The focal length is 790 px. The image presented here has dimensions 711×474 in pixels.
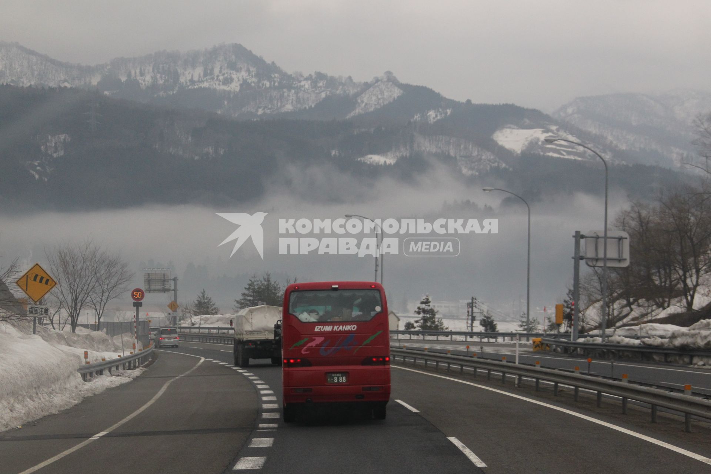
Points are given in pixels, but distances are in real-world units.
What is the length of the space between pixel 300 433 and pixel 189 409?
5.02 meters

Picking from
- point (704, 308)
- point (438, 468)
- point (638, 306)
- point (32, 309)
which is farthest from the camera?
point (638, 306)

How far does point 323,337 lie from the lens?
13375mm

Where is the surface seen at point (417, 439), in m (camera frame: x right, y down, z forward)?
(0.91, 2.96, 11.60)

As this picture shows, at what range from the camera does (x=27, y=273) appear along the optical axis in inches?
922

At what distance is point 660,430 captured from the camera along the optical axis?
1275cm

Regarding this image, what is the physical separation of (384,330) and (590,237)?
3175cm

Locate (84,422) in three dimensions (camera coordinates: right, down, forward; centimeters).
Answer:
(-504, 345, 1477)

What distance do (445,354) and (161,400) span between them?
505 inches

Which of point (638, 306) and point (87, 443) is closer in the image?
point (87, 443)

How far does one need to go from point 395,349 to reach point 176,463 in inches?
1036

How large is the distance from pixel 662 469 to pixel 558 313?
34064 mm

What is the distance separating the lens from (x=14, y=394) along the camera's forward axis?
15680mm

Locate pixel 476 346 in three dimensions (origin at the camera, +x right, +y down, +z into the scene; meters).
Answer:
(8.47, 7.67, 55.62)

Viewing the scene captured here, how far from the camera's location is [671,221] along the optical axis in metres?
66.7

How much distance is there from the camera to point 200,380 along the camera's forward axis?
27.0m

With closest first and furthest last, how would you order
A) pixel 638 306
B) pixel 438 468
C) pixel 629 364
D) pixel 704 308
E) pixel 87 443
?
pixel 438 468
pixel 87 443
pixel 629 364
pixel 704 308
pixel 638 306

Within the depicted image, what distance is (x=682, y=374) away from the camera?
26016mm

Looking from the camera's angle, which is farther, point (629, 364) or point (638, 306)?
point (638, 306)

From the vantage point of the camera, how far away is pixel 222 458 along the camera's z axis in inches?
401

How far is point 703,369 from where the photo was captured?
94.5 ft

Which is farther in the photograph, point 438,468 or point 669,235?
point 669,235

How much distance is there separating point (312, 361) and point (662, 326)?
34.8m
